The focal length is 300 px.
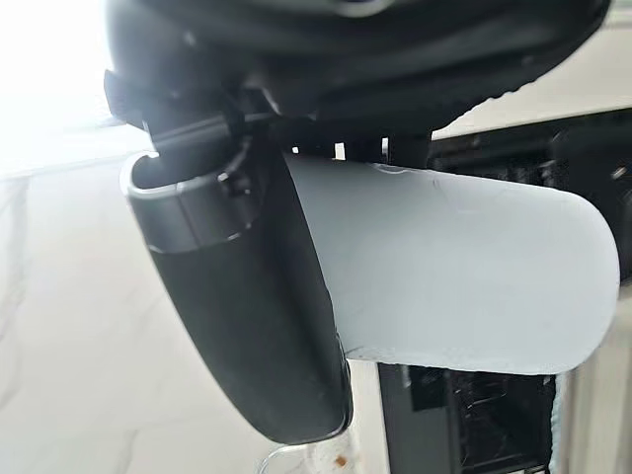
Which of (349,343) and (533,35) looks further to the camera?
(349,343)

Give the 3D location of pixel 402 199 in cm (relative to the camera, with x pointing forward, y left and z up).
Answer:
(8.4, -2.5, 1.3)

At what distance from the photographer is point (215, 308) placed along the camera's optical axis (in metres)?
0.061

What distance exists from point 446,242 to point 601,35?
0.494 meters

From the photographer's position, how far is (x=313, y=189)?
84 mm

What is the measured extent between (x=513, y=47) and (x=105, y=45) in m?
0.064

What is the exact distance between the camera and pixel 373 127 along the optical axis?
0.077 metres

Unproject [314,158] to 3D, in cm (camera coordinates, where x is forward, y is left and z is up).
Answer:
(9.1, 0.0, 2.7)

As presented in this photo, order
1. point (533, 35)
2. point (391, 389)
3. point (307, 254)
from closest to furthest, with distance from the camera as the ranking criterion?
point (533, 35), point (307, 254), point (391, 389)

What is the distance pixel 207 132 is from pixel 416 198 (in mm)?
58

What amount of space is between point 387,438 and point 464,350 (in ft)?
1.342

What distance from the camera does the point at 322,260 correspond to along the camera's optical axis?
0.081m

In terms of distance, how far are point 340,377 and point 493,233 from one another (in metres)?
0.059

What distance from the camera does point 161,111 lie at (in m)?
0.051

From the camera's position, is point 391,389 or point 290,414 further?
point 391,389

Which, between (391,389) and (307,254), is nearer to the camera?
(307,254)

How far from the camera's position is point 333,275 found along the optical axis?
0.082 meters

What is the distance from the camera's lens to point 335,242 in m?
0.081

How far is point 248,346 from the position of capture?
6.7cm

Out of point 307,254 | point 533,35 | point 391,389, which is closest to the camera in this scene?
point 533,35

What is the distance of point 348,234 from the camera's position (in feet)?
0.268

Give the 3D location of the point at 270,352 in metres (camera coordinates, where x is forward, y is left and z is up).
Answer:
(0.068, 0.010, -0.024)

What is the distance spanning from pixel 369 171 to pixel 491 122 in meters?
0.374
